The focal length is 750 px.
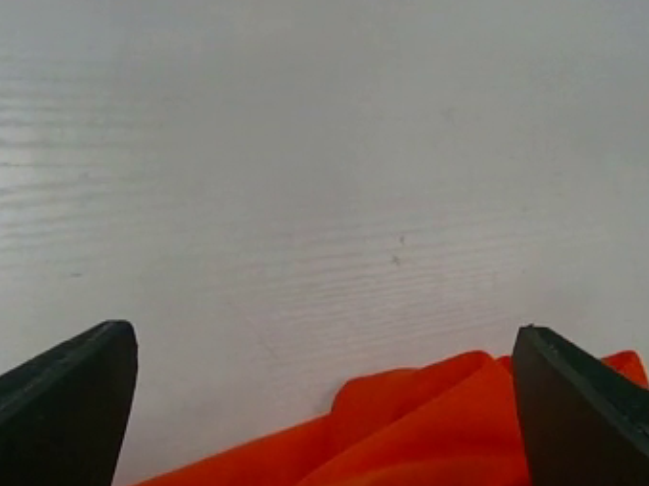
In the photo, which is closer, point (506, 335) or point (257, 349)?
point (257, 349)

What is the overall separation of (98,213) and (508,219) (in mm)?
147

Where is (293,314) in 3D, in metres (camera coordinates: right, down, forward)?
(-0.010, 0.024, 0.249)

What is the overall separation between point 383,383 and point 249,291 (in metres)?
0.05

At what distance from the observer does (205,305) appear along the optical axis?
0.788ft

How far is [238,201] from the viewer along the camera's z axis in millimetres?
249

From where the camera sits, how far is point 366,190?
26.5 cm

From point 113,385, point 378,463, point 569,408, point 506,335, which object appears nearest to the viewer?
point 569,408

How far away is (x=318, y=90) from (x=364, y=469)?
0.13 m

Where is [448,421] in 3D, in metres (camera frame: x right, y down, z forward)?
(0.035, 0.050, 0.207)

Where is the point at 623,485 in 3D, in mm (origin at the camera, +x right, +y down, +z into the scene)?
(36, 29, 88)

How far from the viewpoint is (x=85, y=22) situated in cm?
24.2

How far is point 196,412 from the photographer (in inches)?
9.19

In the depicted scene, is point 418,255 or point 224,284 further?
point 418,255

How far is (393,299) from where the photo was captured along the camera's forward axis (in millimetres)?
261

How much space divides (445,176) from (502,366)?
0.272ft

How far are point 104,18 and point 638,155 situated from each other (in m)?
0.21

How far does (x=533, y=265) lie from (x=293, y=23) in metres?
0.12

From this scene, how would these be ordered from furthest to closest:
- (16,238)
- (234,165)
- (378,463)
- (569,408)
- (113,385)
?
1. (234,165)
2. (16,238)
3. (378,463)
4. (113,385)
5. (569,408)

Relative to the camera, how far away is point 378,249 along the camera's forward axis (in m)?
0.26

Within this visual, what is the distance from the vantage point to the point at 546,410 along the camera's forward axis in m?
0.12

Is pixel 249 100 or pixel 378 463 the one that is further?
pixel 249 100

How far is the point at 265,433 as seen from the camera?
0.24 metres
